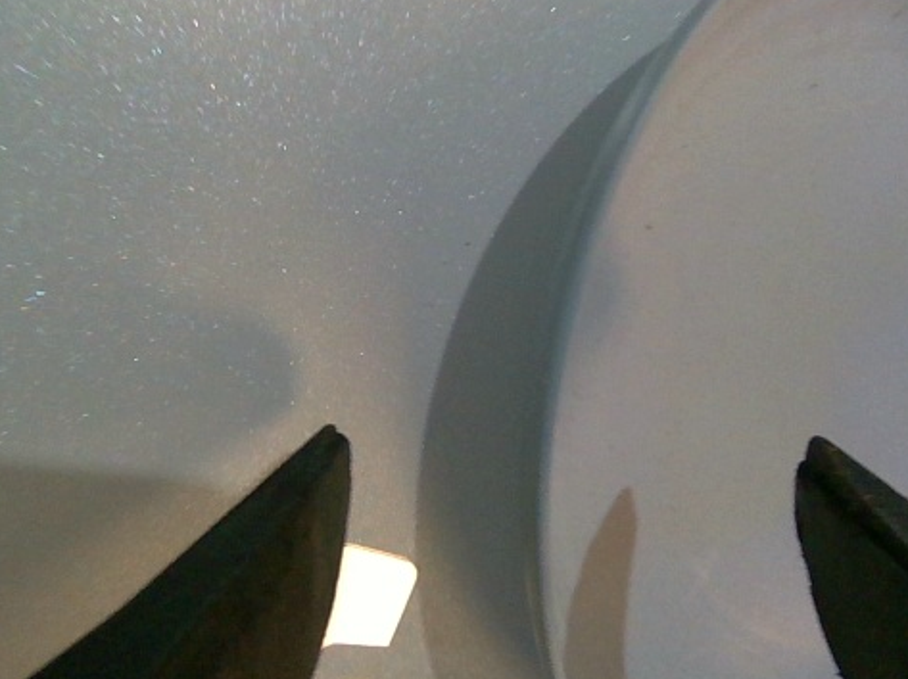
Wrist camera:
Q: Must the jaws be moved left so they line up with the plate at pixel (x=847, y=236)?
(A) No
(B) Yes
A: (A)
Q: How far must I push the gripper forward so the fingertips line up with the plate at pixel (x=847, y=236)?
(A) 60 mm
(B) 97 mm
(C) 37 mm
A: (A)
